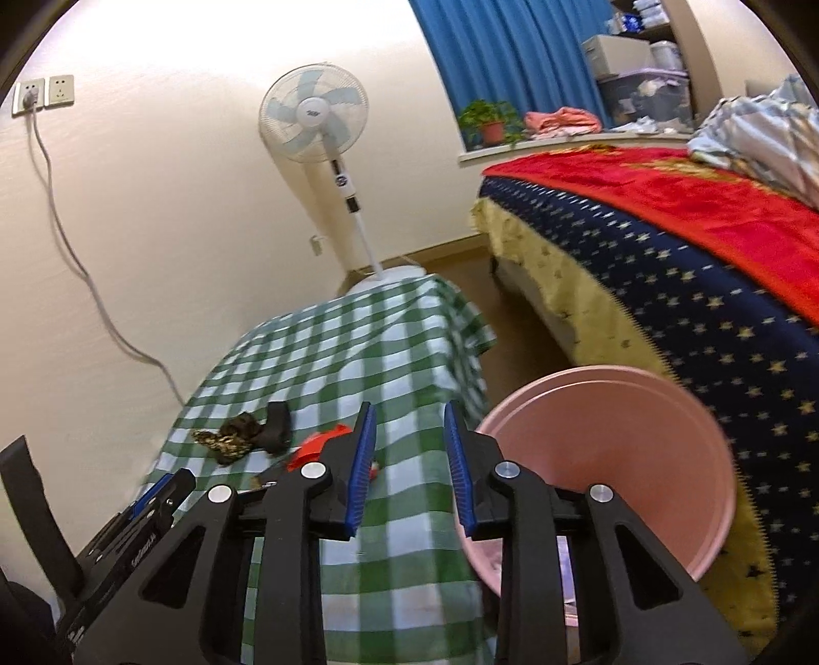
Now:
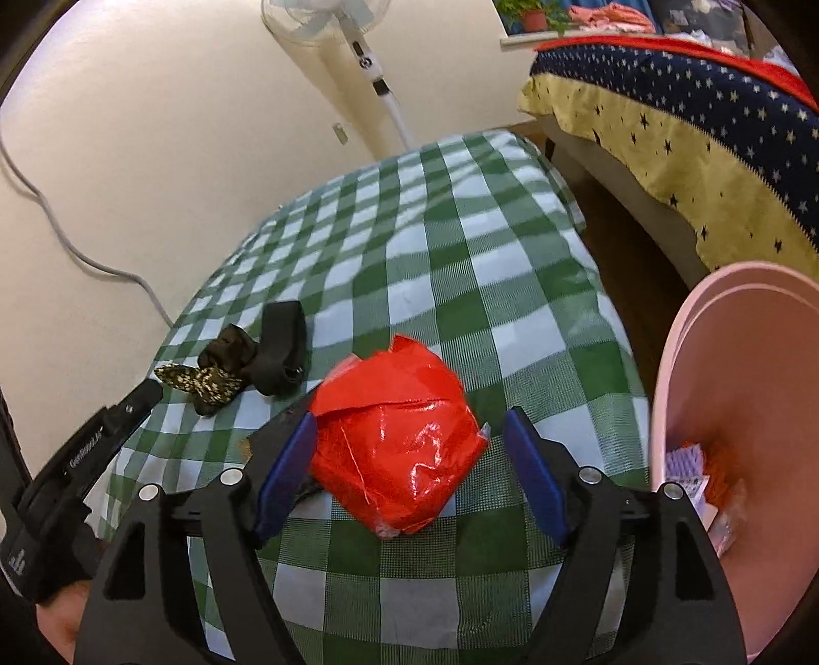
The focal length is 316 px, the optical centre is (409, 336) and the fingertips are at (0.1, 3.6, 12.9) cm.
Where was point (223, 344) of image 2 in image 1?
[242, 422]
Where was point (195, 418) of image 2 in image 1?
[214, 466]
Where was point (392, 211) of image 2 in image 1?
[347, 343]
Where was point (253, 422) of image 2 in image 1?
[258, 468]
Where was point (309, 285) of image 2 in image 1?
[292, 391]
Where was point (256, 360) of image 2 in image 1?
[262, 433]
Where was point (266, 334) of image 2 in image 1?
[269, 420]
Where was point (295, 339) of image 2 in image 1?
[284, 423]
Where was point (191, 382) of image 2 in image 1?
[215, 443]
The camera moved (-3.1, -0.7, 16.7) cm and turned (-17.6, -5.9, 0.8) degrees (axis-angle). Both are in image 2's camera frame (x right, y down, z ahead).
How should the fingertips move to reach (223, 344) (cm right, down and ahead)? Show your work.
In image 1: (242, 422)
Lens distortion: too large to triangulate
Estimated depth ≈ 19.5 cm
Right of the camera ≈ -13.1 cm
Down from the camera ≈ 0.5 cm
From the fingertips = (right, down, depth) - fingertips = (-13.1, 0.5, 19.5) - (0.1, 3.6, 12.9) = (-13.2, -3.1, 6.6) cm
Between the fingers? no
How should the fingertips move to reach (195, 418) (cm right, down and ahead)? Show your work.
In image 1: (214, 466)
Lens distortion: too large to triangulate
Estimated depth ≈ 21.6 cm
Right of the camera ≈ -18.1 cm
Down from the camera ≈ 7.0 cm
From the fingertips = (right, down, depth) - fingertips = (-18.1, 7.0, 21.6) - (0.1, 3.6, 12.9) = (-18.2, 3.4, 8.7) cm
Between the fingers? no
